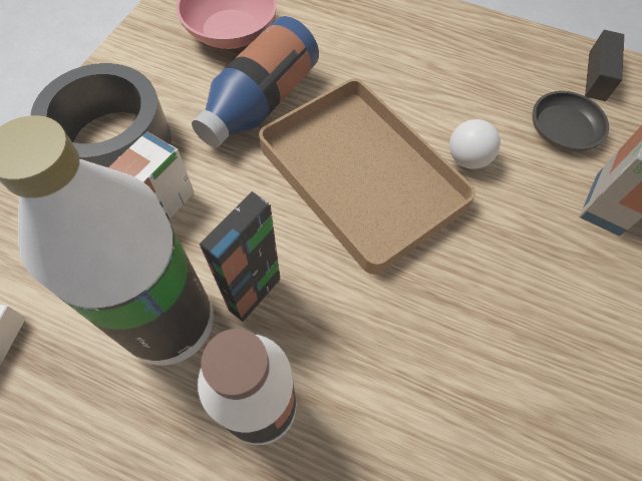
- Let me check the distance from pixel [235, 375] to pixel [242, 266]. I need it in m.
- approximately 0.098 metres
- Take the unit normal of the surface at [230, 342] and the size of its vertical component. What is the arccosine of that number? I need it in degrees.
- approximately 0°
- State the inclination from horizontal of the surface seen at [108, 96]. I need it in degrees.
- approximately 90°
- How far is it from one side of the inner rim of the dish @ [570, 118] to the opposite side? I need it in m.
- approximately 0.064 metres
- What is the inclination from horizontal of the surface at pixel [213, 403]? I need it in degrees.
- approximately 67°
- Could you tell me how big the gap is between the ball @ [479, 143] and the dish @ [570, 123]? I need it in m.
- approximately 0.049 metres
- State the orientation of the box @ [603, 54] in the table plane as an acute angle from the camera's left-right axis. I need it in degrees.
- approximately 72°
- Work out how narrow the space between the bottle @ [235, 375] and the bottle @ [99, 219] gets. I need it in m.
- approximately 0.038 metres
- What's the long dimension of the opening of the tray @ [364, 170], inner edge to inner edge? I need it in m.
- approximately 0.160 metres
